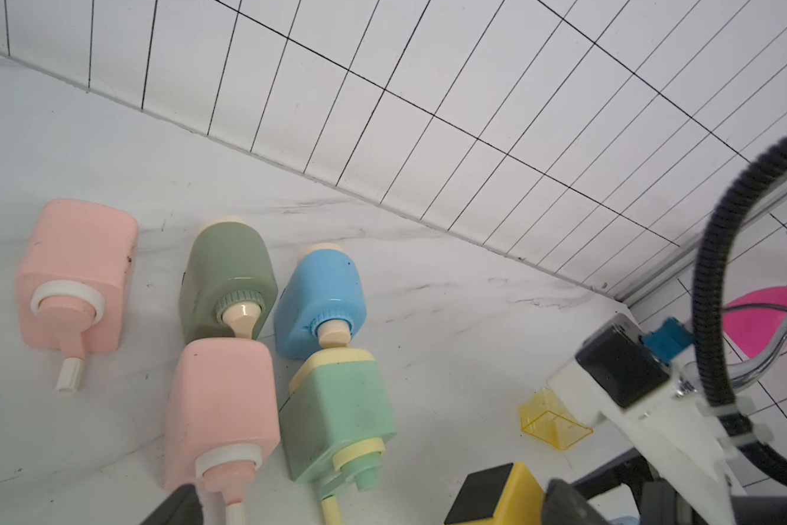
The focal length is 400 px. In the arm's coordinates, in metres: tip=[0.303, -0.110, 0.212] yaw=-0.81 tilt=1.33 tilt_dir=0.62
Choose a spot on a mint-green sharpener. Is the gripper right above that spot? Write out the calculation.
Mint-green sharpener: pixel (336, 413)
Where the gripper would land: below the image
Gap right in the image ≈ 0.053 m
Gap up in the image ≈ 0.092 m
Image right, in the arm's axes = (cos(yaw), sin(yaw)) = (cos(-0.81), sin(-0.81)) = (0.689, -0.724)
Image up, in the arm's axes = (-sin(yaw), cos(yaw)) = (0.724, 0.689)
Move = gap right * image right + gap up * image up = 0.053 * (0.689, -0.724) + 0.092 * (0.724, 0.689) = (0.103, 0.025) m
Goal = tip + move = (0.303, -0.110) + (0.103, 0.025) = (0.406, -0.085) m
Distance to move = sqrt(0.103^2 + 0.025^2) = 0.106 m
Lined up (within 0.02 m)? 0.106 >= 0.02, so no
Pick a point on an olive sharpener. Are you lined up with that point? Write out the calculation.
Olive sharpener: pixel (228, 278)
Where the gripper would land: below the image
Gap right in the image ≈ -0.033 m
Gap up in the image ≈ 0.160 m
Image right, in the arm's axes = (cos(yaw), sin(yaw)) = (cos(-0.81), sin(-0.81)) = (0.689, -0.724)
Image up, in the arm's axes = (-sin(yaw), cos(yaw)) = (0.724, 0.689)
Move = gap right * image right + gap up * image up = -0.033 * (0.689, -0.724) + 0.160 * (0.724, 0.689) = (0.093, 0.134) m
Goal = tip + move = (0.303, -0.110) + (0.093, 0.134) = (0.396, 0.024) m
Distance to move = sqrt(0.093^2 + 0.134^2) = 0.163 m
Lined up (within 0.02 m)? 0.163 >= 0.02, so no
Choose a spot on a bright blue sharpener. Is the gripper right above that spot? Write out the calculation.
Bright blue sharpener: pixel (321, 304)
Where the gripper would land: below the image
Gap right in the image ≈ 0.037 m
Gap up in the image ≈ 0.171 m
Image right, in the arm's axes = (cos(yaw), sin(yaw)) = (cos(-0.81), sin(-0.81)) = (0.689, -0.724)
Image up, in the arm's axes = (-sin(yaw), cos(yaw)) = (0.724, 0.689)
Move = gap right * image right + gap up * image up = 0.037 * (0.689, -0.724) + 0.171 * (0.724, 0.689) = (0.149, 0.091) m
Goal = tip + move = (0.303, -0.110) + (0.149, 0.091) = (0.452, -0.019) m
Distance to move = sqrt(0.149^2 + 0.091^2) = 0.175 m
Lined up (within 0.02 m)? 0.175 >= 0.02, so no
